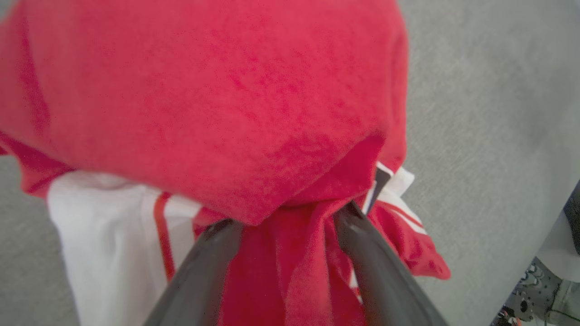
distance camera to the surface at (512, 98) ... 18 cm
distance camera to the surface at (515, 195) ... 17 cm
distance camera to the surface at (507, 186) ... 17 cm
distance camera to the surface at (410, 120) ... 15 cm
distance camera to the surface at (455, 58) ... 17 cm
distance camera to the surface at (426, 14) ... 17 cm
